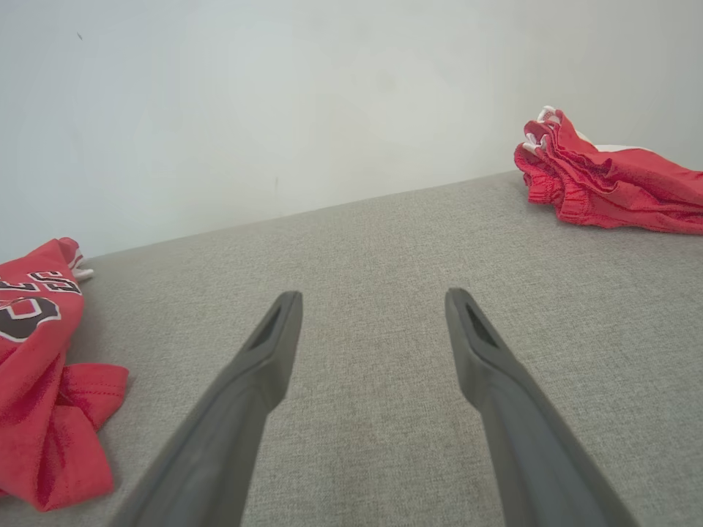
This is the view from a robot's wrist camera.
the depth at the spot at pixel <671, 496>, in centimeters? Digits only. 11.4
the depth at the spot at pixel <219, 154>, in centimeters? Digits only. 56.1
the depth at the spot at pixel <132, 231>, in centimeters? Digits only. 62.3
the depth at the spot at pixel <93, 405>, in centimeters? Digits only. 20.3
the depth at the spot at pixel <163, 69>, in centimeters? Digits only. 50.9
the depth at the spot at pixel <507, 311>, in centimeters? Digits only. 20.8
